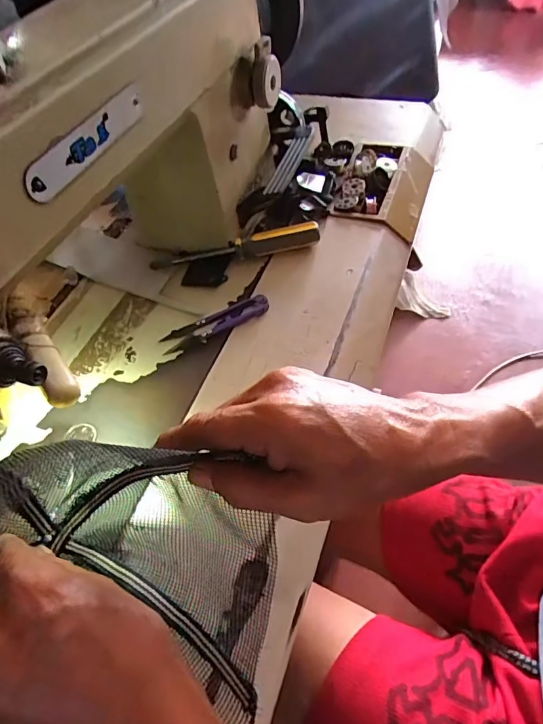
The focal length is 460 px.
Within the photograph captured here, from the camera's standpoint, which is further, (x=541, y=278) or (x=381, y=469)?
(x=541, y=278)

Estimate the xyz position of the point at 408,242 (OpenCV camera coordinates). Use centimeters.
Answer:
(14.6, -12.7, 48.5)

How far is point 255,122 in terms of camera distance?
44.8 cm

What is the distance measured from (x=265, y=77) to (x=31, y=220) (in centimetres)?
27.1

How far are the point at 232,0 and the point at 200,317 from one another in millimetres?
259

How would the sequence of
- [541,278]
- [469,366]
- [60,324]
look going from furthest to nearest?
[541,278] > [469,366] > [60,324]

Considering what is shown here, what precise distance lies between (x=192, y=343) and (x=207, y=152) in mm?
163

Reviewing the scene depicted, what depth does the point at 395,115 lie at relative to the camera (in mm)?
604

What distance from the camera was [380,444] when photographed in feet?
0.67

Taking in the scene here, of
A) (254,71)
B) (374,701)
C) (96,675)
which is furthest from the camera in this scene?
(254,71)

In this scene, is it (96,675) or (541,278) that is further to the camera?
(541,278)

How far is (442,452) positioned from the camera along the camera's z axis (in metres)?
0.22

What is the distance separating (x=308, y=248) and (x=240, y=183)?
0.297 feet

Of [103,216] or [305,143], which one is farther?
[103,216]

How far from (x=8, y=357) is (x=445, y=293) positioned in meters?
1.40

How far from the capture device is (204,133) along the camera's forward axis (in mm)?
377

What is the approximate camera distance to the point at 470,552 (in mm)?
419

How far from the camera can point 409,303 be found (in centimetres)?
139.5

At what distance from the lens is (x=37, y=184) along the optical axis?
0.24 meters

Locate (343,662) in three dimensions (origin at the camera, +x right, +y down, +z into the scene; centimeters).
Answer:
(5.6, 23.3, 35.3)

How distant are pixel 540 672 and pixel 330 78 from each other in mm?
1112

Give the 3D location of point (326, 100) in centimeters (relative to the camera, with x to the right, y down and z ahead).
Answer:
(7.6, -36.0, 62.6)

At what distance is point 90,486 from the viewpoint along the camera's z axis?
251 mm
